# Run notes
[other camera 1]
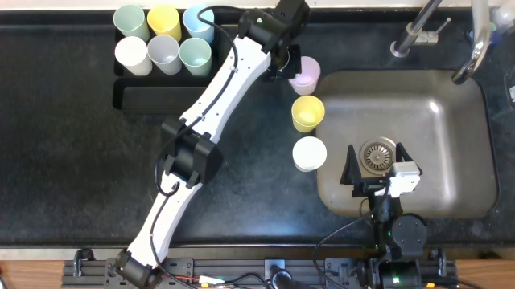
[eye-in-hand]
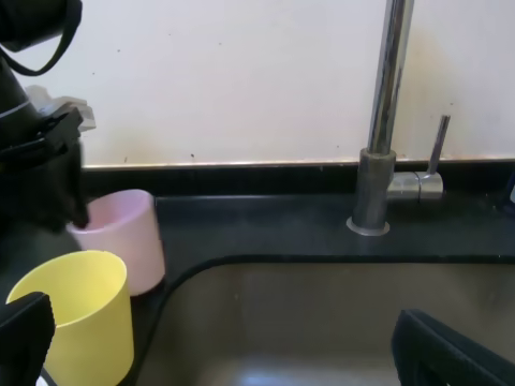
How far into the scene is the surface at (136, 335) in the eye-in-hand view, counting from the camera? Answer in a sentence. The surface at (136, 335) in the eye-in-hand view sits about 283 mm away.
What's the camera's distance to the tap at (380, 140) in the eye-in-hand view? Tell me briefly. Close to 413 mm.
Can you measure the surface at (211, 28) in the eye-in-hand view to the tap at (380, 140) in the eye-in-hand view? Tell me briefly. Approximately 257 mm.
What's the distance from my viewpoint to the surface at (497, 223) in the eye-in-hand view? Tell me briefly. 468 mm or so.
